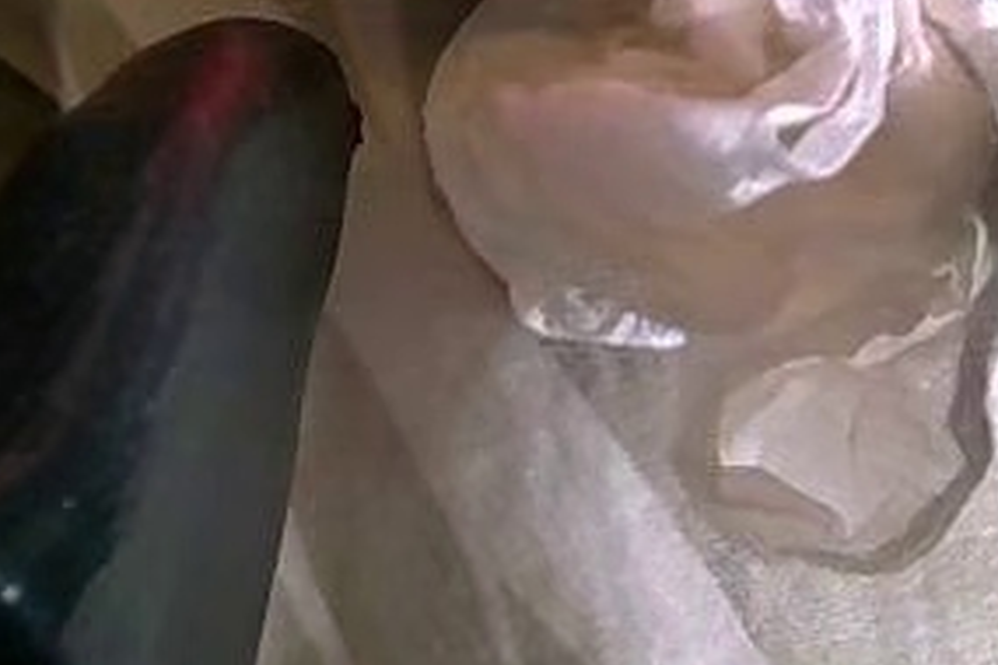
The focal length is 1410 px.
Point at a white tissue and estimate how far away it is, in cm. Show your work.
Location: (716, 173)
Edges: (438, 69), (973, 305)
Span in the image = sqrt((973 - 438)^2 + (305 - 69)^2) = 585 px
Physical span ≈ 3.9 cm
Distance from the camera = focal length * physical span / span in the image = 1410 * 3.9 / 585 = 9.4 cm
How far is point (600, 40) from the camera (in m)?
0.092
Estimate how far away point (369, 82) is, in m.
0.103
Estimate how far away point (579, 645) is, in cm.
11.8
